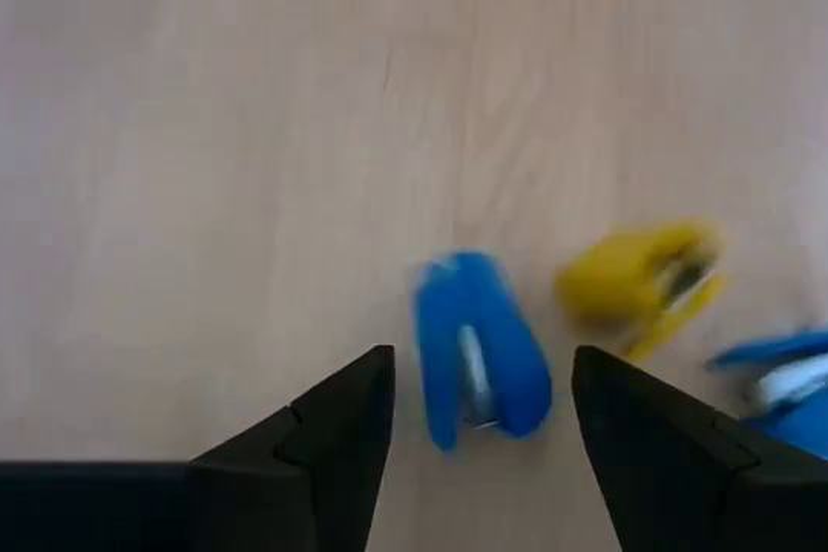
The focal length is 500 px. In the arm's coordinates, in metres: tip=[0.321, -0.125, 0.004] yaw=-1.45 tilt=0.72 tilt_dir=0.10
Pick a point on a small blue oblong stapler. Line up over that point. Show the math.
Small blue oblong stapler: at (473, 353)
Spot straight below the gripper: (482, 367)
Offset right in the image ≈ -0.003 m
Offset up in the image ≈ 0.002 m
Image right, in the arm's axes = (cos(yaw), sin(yaw)) = (cos(-1.45), sin(-1.45)) = (0.121, -0.993)
Image up, in the arm's axes = (-sin(yaw), cos(yaw)) = (0.993, 0.121)
Move = offset right × image right + offset up × image up = -0.003 × (0.121, -0.993) + 0.002 × (0.993, 0.121) = (0.002, 0.003) m
New position = tip + move = (0.321, -0.125) + (0.002, 0.003) = (0.323, -0.122) m
Distance to move = √(0.002² + 0.003²) = 0.004 m
Lined up already (within 0.02 m)? 0.004 < 0.02, so yes
